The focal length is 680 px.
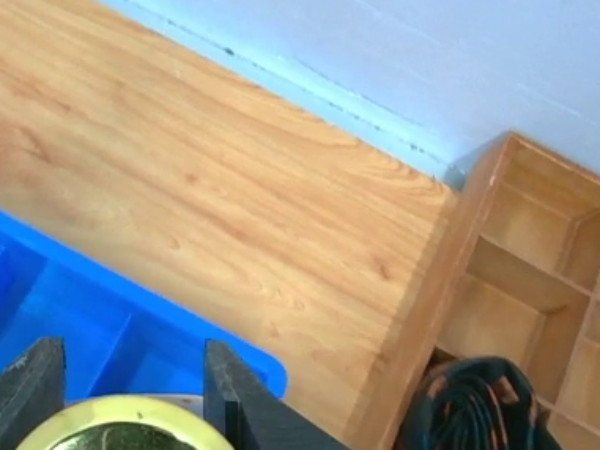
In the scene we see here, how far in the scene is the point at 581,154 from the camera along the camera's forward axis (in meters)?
0.514

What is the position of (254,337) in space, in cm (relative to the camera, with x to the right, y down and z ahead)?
(-3.1, 7.5, 44.9)

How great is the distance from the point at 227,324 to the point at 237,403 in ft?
1.145

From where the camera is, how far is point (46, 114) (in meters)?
0.466

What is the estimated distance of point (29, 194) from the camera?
440 millimetres

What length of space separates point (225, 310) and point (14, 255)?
0.481ft

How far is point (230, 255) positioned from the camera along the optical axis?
1.533 feet

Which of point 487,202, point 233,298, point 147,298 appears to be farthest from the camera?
point 487,202

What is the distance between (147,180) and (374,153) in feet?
0.571

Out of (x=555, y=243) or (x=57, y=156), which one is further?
(x=555, y=243)

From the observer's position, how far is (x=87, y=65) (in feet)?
1.612

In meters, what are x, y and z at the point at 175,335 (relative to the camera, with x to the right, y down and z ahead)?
(-0.068, 0.061, 0.364)

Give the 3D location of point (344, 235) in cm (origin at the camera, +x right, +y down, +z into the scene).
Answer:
(2.9, 0.8, 50.0)

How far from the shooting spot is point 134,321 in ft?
1.232

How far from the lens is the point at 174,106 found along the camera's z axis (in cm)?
49.9

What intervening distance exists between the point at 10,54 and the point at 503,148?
35.8cm

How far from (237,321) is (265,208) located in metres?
0.087

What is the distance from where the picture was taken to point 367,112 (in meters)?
0.545

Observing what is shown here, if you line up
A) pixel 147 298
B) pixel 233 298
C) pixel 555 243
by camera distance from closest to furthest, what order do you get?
pixel 147 298
pixel 233 298
pixel 555 243

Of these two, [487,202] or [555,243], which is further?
[555,243]

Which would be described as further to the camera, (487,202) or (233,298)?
(487,202)

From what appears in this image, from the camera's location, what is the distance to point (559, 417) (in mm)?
442

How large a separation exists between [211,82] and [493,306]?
0.260 metres
